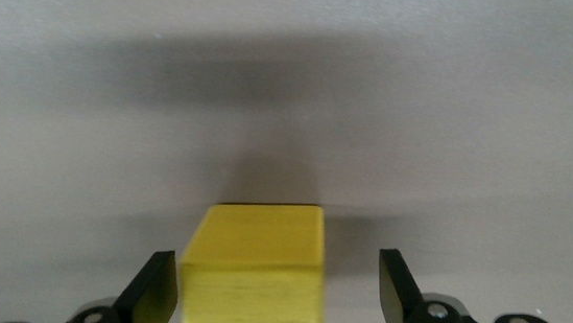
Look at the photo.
distance from camera to the block ... 5 inches
